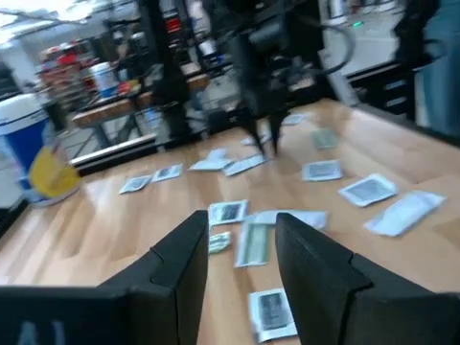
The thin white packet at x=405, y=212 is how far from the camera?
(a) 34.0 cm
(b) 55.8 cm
(a) 34.0 cm
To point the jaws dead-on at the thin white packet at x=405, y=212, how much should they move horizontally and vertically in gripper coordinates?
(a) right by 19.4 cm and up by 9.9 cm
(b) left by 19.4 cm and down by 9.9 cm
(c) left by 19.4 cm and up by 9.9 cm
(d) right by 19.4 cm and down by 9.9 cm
(d) right by 19.4 cm and down by 9.9 cm
